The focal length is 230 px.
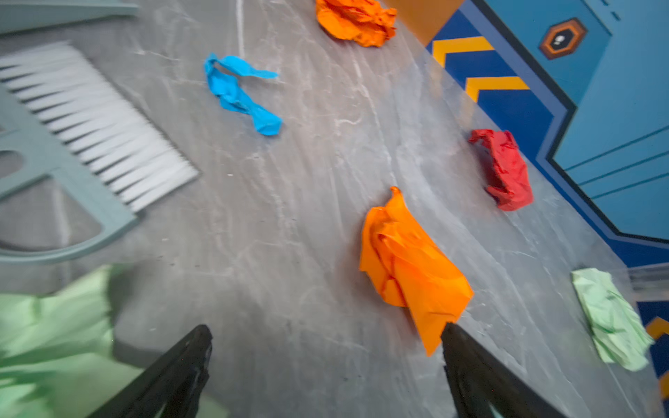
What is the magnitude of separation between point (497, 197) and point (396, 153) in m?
0.150

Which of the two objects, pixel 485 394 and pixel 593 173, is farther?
pixel 593 173

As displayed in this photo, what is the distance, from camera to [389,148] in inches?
9.60

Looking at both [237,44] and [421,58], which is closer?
[237,44]

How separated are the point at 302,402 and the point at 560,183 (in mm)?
559

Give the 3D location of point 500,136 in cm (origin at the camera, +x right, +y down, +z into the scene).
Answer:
(21.9, -7.6, 29.5)

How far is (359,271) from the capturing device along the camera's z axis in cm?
17.5

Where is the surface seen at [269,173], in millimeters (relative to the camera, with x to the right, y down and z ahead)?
(-41, -19, 170)

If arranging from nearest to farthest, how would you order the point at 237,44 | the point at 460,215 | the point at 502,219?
the point at 237,44 → the point at 460,215 → the point at 502,219

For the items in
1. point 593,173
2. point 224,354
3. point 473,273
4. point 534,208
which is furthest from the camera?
point 593,173

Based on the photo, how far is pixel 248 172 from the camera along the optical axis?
0.536 feet

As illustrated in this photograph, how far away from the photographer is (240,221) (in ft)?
0.489

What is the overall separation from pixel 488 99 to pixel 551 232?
0.225 m

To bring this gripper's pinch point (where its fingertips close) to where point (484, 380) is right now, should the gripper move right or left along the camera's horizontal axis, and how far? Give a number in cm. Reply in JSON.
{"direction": "right", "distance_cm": 4.8}

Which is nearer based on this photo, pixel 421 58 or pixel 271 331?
pixel 271 331

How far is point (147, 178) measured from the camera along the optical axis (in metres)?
0.134

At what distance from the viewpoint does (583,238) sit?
385 millimetres

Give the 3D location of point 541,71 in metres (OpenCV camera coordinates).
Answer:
(0.327, -0.185, 0.355)

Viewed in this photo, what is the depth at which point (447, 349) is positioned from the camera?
9.1cm

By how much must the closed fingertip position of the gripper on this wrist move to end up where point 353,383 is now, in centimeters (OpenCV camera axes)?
(1.7, 5.4, 5.0)

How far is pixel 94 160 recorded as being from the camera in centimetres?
12.7

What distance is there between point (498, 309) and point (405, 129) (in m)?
0.197

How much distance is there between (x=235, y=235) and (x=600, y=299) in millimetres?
442

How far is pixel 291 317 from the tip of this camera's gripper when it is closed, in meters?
0.054

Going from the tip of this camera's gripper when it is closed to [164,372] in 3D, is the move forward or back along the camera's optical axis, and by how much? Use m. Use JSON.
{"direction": "back", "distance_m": 0.024}

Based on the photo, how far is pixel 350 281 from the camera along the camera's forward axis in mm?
168

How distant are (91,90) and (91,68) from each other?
0.052ft
